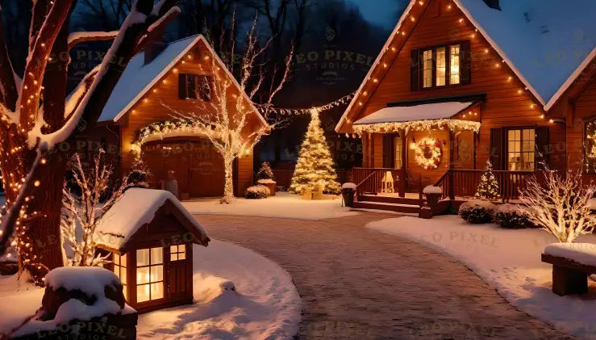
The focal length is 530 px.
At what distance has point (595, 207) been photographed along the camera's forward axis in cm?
1426

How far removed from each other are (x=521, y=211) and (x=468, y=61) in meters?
7.43

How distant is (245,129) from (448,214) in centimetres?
1254

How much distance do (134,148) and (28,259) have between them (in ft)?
53.0

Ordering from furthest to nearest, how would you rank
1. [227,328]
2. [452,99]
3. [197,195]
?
1. [197,195]
2. [452,99]
3. [227,328]

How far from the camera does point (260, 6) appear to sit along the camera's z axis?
3920 cm

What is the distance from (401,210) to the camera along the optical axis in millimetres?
19292

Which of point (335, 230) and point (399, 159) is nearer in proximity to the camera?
point (335, 230)

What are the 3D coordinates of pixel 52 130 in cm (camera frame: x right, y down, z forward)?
(-373, -60, 810)

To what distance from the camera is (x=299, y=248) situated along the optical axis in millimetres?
12960

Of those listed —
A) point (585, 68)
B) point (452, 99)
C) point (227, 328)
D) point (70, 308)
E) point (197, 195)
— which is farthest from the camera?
point (197, 195)

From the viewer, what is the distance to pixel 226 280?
865 cm

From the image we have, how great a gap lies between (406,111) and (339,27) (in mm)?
24702

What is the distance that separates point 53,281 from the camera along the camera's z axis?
578 centimetres

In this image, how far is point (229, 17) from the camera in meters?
37.4

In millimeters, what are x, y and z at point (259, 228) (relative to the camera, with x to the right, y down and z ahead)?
(-1170, 1782, 16174)

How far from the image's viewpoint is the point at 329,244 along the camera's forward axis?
13448 mm

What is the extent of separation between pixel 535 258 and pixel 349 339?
243 inches

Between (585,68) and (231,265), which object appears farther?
(585,68)

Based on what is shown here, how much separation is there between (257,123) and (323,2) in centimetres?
1822

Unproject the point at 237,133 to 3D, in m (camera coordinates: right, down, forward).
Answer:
(-2.65, -1.60, 23.38)

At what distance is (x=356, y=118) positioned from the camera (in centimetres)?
2351

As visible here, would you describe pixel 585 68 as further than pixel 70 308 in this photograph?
Yes
